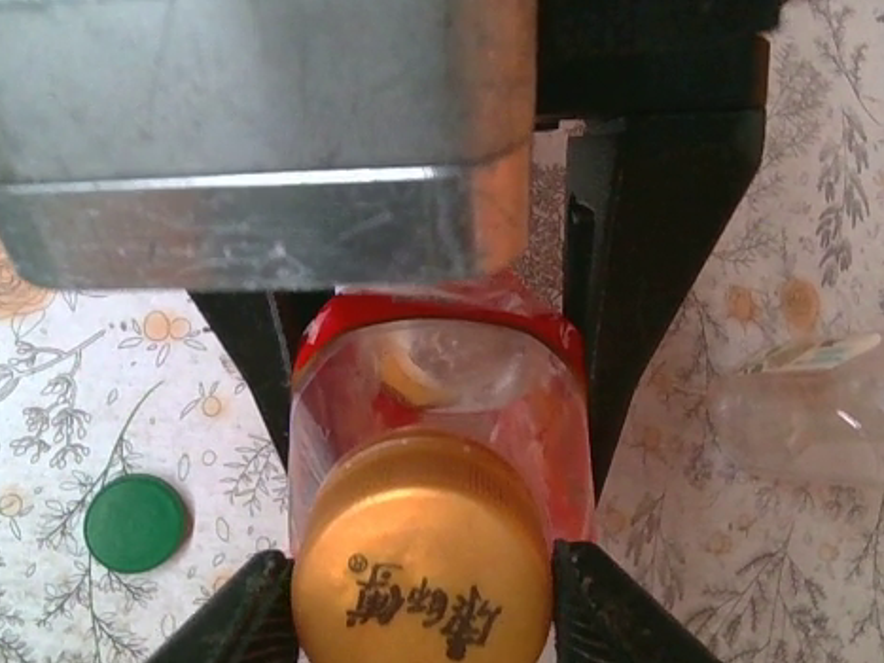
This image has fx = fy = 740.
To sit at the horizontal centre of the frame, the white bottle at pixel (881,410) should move left.
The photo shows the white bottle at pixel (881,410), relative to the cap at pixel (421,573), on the right.
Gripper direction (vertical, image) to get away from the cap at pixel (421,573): down.
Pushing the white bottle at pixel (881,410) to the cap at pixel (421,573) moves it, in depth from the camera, closer
